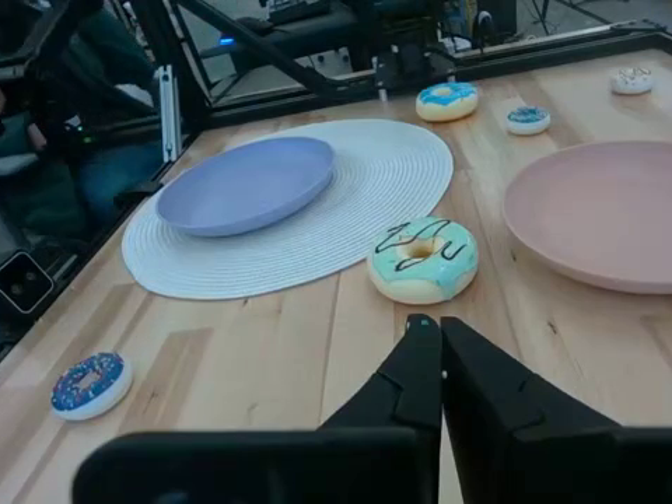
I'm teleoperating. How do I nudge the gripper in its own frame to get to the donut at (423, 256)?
0.010 metres right, 0.062 metres down and 0.213 metres forward
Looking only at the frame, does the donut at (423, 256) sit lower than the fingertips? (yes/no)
No
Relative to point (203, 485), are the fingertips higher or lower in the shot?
Higher
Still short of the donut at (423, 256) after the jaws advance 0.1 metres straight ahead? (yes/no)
Yes
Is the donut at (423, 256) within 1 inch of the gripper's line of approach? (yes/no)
No
